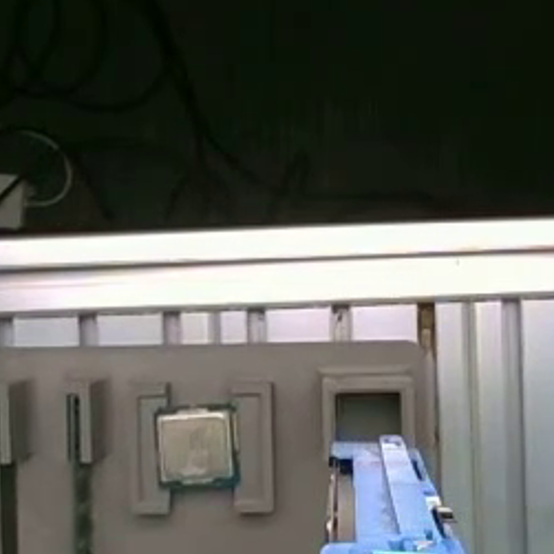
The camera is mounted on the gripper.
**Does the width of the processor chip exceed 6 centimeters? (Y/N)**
N

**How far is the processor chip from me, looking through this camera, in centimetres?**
38.8

